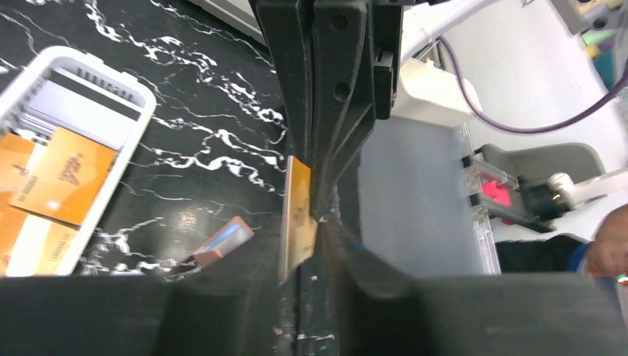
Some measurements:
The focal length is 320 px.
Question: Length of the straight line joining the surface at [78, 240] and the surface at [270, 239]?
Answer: 24.8 cm

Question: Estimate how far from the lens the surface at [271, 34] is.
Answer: 15.1 cm

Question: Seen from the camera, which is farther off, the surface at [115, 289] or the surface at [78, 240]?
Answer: the surface at [78, 240]

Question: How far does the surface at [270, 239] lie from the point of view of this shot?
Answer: 10.6 cm

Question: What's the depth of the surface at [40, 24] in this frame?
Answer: 34.7 cm

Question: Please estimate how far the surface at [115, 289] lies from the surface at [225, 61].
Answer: 50.3 cm

